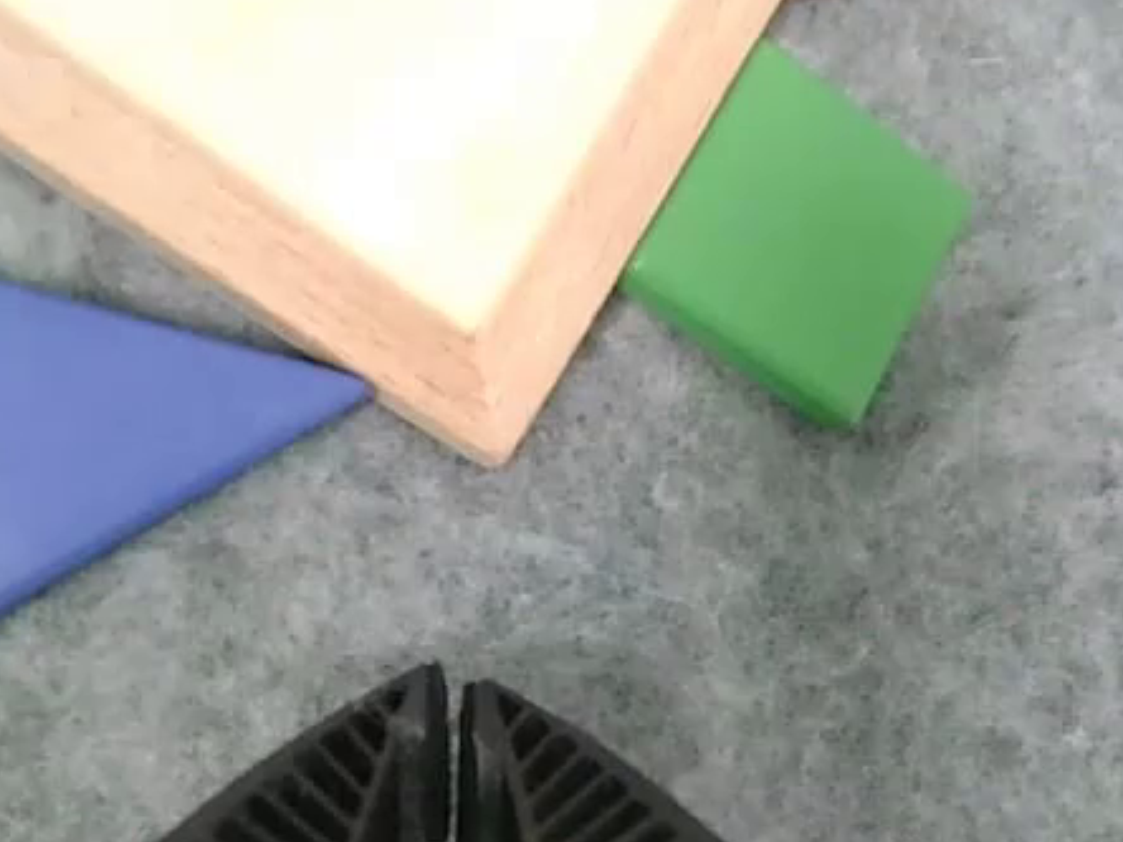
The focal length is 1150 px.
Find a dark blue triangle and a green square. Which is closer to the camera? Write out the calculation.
Dark blue triangle: at (36, 461), depth ~ 11.4 cm
Green square: at (795, 231), depth ~ 13.8 cm
Compare the depths: 11.4 < 13.8
Closer to the camera: dark blue triangle
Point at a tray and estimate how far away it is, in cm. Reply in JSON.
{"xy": [211, 221], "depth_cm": 12.5}
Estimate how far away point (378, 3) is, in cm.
13.2
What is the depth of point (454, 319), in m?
0.132
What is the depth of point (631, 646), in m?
0.139
